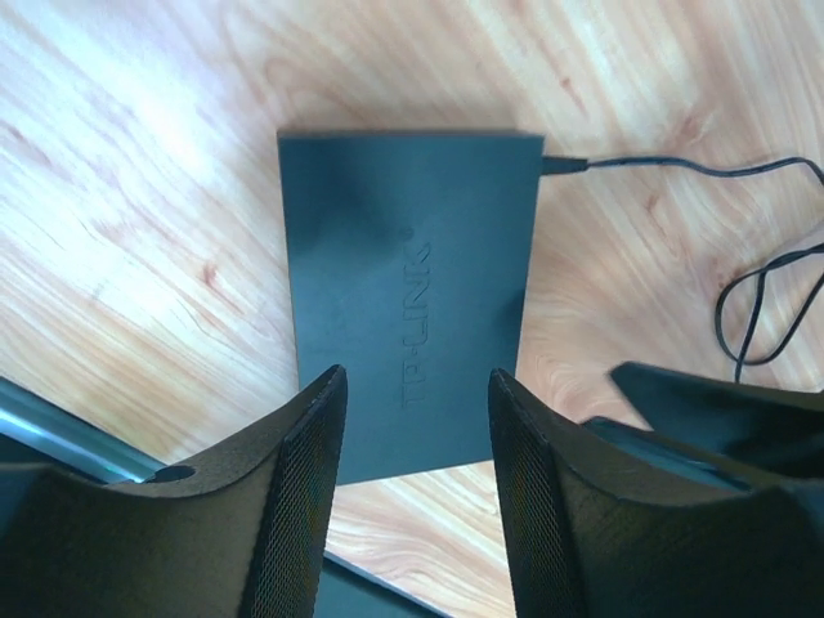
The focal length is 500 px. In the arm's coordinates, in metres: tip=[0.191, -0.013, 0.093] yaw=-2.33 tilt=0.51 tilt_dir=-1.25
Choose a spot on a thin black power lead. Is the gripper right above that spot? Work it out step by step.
Thin black power lead: at (556, 166)
Where the gripper would land: (379, 304)
Gap right in the image ≈ 0.085 m
Gap up in the image ≈ 0.049 m
Image right, in the arm's axes = (cos(yaw), sin(yaw)) = (cos(-2.33), sin(-2.33)) = (-0.688, -0.725)
Image up, in the arm's axes = (-sin(yaw), cos(yaw)) = (0.725, -0.688)
Move = gap right * image right + gap up * image up = 0.085 * (-0.688, -0.725) + 0.049 * (0.725, -0.688) = (-0.023, -0.095) m
Goal = tip + move = (0.191, -0.013) + (-0.023, -0.095) = (0.168, -0.108) m
Distance to move = sqrt((-0.023)^2 + (-0.095)^2) = 0.098 m
Lined up (within 0.02 m)? 0.098 >= 0.02, so no
